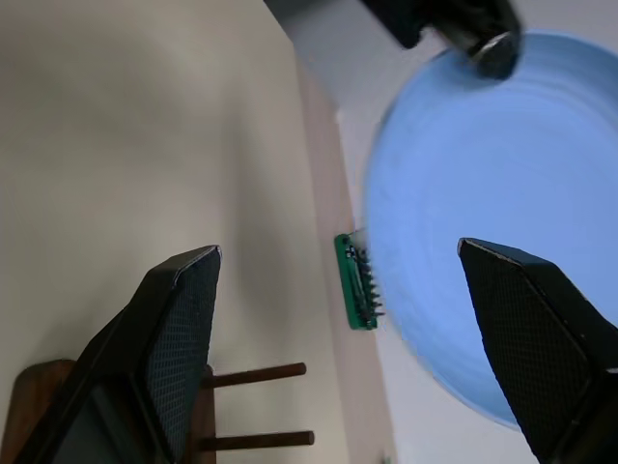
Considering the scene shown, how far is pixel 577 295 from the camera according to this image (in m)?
0.069

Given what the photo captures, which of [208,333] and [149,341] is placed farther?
[208,333]

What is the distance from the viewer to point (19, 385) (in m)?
0.167

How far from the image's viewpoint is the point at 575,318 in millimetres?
64

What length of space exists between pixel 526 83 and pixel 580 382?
0.200 meters

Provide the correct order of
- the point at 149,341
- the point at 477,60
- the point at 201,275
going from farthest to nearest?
the point at 477,60 → the point at 201,275 → the point at 149,341

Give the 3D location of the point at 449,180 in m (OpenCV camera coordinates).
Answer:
(0.076, -0.027, 0.201)

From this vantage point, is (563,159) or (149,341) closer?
(149,341)

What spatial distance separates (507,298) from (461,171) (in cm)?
13.8

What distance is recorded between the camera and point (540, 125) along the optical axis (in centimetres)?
21.1

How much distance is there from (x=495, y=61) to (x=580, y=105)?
6.1cm

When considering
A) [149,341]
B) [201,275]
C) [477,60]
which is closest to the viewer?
[149,341]

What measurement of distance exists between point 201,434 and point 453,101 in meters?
0.246

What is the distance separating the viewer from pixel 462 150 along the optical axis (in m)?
0.205

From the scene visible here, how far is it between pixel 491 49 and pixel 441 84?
0.027 meters

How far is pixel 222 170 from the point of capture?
365 mm

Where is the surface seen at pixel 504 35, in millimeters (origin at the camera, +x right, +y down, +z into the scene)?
(96, -95, 184)

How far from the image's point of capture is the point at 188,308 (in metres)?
0.077

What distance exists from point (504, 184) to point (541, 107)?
0.050 m

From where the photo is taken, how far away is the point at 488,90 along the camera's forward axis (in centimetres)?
20.8

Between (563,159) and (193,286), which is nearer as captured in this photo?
(193,286)

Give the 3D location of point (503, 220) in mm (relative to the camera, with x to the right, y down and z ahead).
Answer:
(104, -6, 200)

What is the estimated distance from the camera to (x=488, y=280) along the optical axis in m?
0.089
